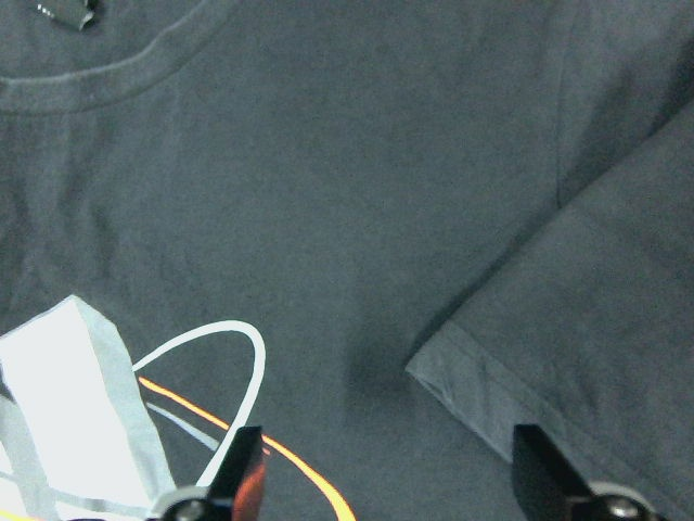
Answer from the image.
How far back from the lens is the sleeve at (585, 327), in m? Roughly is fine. ~0.18 metres
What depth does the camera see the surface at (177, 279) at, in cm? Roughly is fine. ~20 centimetres
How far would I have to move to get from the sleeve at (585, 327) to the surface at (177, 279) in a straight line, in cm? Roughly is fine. ~16 centimetres
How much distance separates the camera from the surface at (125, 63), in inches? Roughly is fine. ~8 inches
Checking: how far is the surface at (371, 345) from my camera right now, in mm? ~192 millimetres
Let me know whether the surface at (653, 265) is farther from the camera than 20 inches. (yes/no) no
